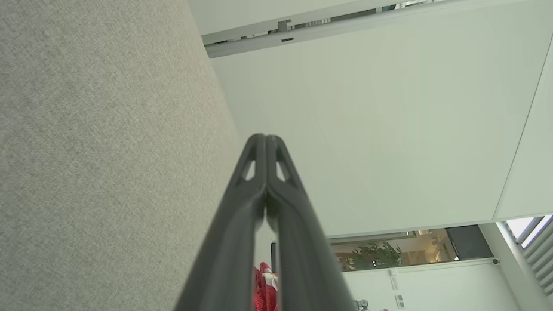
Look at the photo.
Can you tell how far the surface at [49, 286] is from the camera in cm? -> 16.3 cm.
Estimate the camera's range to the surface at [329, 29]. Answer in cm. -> 80.0 cm.
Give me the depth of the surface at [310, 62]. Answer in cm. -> 87.4 cm.
